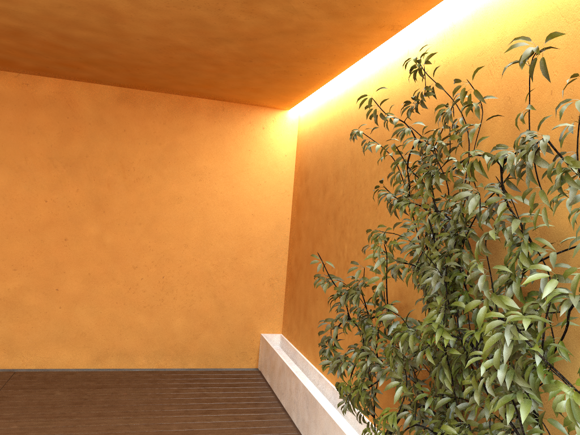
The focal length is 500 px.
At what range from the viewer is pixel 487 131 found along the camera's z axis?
247cm

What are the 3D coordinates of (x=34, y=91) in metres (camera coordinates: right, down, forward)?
(-2.61, -1.28, 5.12)

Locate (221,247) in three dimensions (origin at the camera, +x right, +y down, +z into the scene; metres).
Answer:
(-0.77, 0.34, 5.65)

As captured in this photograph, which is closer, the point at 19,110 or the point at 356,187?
the point at 356,187

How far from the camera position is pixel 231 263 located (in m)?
5.69

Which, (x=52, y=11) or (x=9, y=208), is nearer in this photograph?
(x=52, y=11)

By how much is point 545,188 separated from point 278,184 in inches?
155

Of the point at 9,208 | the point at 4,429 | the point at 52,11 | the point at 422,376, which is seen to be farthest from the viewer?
the point at 9,208

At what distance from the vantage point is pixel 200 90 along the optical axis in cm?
522

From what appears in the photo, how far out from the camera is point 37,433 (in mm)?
3733

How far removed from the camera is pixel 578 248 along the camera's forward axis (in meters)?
1.68

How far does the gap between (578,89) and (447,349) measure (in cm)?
118

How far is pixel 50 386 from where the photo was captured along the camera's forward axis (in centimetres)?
470

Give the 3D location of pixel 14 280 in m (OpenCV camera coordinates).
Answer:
(-2.80, 0.64, 5.11)

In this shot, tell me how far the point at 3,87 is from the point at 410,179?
423 cm

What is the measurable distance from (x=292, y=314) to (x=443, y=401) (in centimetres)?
345

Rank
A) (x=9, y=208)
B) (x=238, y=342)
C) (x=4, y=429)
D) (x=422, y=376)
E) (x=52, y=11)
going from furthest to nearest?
1. (x=238, y=342)
2. (x=9, y=208)
3. (x=4, y=429)
4. (x=52, y=11)
5. (x=422, y=376)

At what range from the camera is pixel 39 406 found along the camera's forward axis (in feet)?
13.9

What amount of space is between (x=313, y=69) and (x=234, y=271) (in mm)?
2535

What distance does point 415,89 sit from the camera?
3208mm

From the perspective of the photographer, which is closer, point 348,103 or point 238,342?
point 348,103

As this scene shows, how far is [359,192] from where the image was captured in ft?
13.0

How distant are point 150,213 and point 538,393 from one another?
446cm
